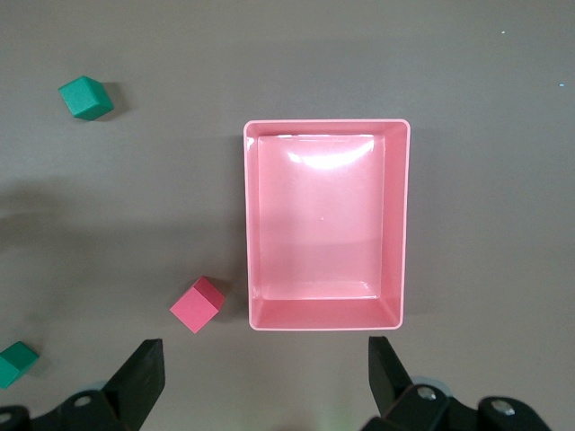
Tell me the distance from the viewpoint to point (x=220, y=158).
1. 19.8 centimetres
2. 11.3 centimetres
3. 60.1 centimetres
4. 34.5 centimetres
3. 60.1 centimetres
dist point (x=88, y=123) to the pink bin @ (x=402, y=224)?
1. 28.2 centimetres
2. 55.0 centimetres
2. 55.0 centimetres
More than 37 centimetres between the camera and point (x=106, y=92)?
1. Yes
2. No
1. Yes
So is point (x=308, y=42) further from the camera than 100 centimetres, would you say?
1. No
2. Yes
1. No
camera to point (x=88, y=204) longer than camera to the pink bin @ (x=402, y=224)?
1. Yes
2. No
1. Yes
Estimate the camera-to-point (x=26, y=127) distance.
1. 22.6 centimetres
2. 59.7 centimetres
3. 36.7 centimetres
2. 59.7 centimetres
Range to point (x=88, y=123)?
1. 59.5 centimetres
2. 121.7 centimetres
1. 59.5 centimetres
